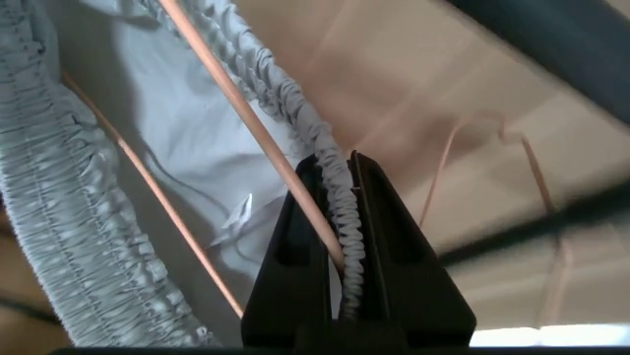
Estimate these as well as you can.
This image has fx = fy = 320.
depth at the surface at <414, 48>	428mm
the surface at <312, 71> camera depth	494mm
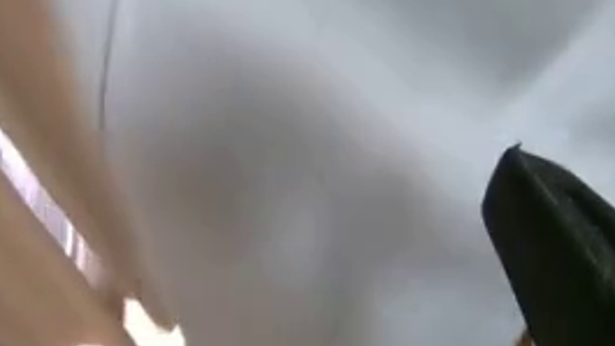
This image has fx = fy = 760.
depth at the surface at <22, 177>	878mm
the surface at <12, 330> camera depth	1028mm
